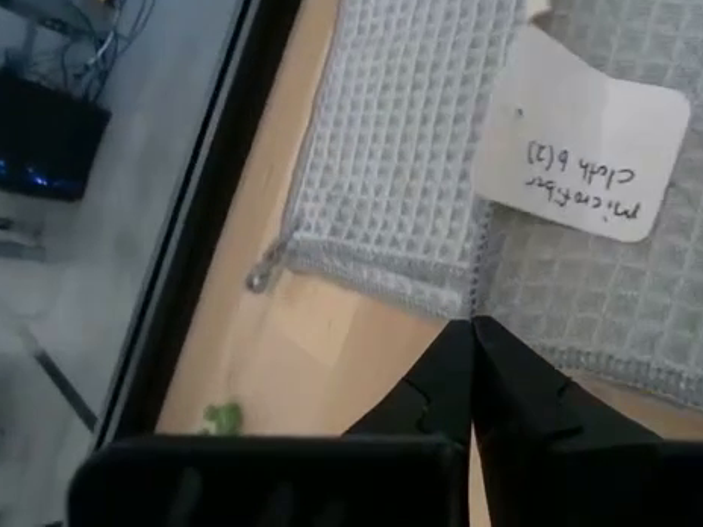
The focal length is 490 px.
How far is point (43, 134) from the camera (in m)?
1.976
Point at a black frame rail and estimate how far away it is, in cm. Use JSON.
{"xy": [224, 179], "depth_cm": 23.2}
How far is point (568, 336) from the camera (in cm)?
14.2
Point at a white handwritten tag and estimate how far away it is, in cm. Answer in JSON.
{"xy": [581, 134], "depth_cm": 14.7}
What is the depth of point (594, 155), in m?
0.145
